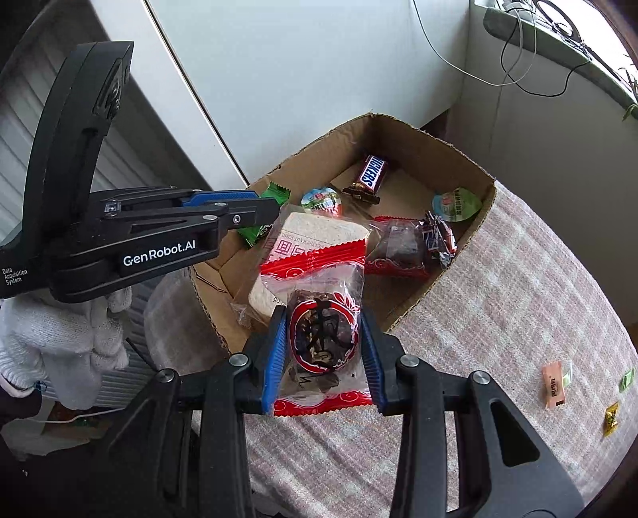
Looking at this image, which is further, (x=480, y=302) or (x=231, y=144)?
(x=231, y=144)

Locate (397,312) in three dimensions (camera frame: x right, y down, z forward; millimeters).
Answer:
(56, 43, 167)

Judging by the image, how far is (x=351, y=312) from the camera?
4.16 inches

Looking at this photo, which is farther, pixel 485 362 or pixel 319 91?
pixel 319 91

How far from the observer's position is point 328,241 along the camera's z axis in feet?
0.689

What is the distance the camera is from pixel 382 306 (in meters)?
0.209

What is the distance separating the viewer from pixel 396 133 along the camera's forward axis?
0.247m

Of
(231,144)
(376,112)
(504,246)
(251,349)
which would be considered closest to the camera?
(251,349)

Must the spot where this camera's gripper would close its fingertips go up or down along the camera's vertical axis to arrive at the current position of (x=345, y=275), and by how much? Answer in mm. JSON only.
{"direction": "up", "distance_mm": 26}

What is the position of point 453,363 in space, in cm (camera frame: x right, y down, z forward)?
(11.7, 9.7, 17.7)

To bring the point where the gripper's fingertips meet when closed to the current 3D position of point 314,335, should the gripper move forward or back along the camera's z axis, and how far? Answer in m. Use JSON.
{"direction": "back", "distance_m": 0.026}

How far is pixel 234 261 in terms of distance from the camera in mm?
254

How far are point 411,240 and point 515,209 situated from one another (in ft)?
0.556

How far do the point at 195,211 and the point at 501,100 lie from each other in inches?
26.94

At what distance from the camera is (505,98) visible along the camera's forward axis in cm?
38.0

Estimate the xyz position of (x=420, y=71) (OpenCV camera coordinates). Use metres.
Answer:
(0.193, -0.348, 0.350)

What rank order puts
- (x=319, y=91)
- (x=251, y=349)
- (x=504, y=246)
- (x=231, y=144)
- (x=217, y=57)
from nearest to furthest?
(x=251, y=349), (x=217, y=57), (x=504, y=246), (x=231, y=144), (x=319, y=91)

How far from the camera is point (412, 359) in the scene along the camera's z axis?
7.5 cm

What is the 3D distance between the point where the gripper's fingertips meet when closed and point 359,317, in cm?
2.9

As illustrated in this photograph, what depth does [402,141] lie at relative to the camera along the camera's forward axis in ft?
0.811

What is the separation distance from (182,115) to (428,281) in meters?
0.255

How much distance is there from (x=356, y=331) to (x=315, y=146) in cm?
19.8

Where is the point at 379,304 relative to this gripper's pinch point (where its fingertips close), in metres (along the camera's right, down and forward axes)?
(0.051, 0.009, 0.082)

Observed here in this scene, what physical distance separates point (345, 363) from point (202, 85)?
25.4 centimetres

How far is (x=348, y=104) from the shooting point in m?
0.316

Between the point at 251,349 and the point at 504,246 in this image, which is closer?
the point at 251,349
